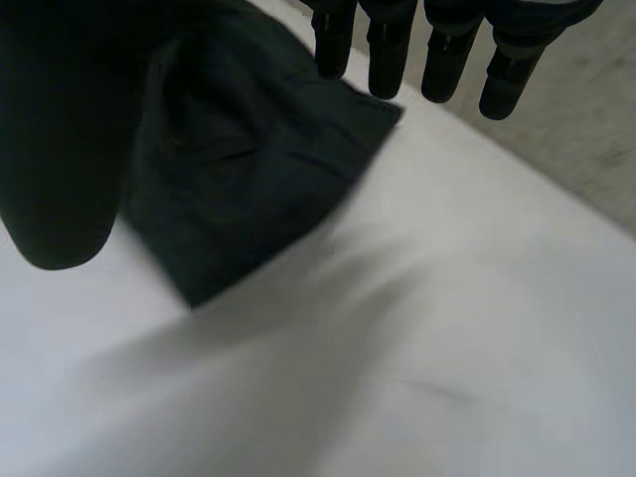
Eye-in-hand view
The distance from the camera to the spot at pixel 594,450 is 0.23 m.
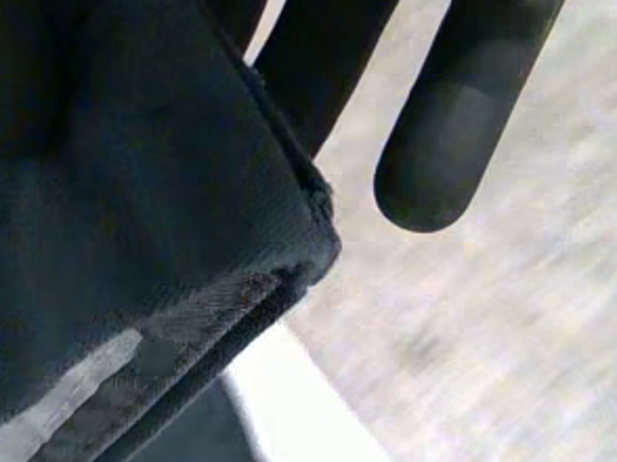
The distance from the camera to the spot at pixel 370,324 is 0.60 m.
